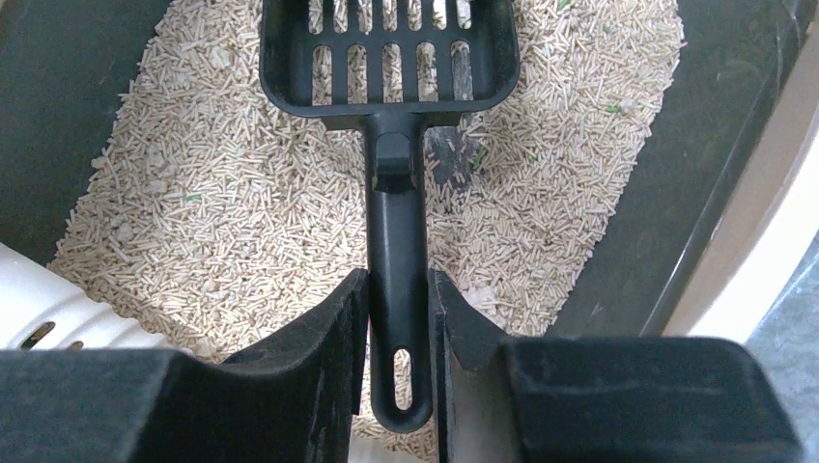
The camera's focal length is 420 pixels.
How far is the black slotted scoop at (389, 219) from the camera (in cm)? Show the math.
True span ≈ 14.2 cm
Opposite edges: (389, 30), (389, 428)
Apparent span = 428 − 30 = 398 px
Distance = focal length × true span ÷ apparent span = 420 × 14.2 ÷ 398 = 15.0 cm
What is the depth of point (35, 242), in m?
0.180
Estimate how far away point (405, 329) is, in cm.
13.7
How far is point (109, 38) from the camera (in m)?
0.172
